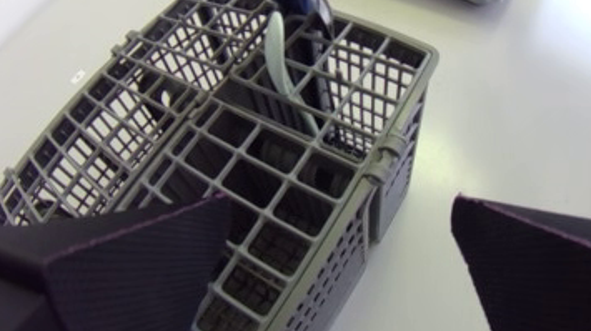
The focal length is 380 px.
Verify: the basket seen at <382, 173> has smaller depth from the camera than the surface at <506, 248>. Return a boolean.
false
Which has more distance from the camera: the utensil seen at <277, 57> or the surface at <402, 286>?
The surface at <402, 286>, I'd say.
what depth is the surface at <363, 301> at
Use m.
Roughly 0.21 m from the viewpoint.
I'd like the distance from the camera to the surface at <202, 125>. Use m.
The surface at <202, 125> sits about 0.15 m away.
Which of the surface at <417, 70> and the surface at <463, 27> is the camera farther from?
That's the surface at <463, 27>.
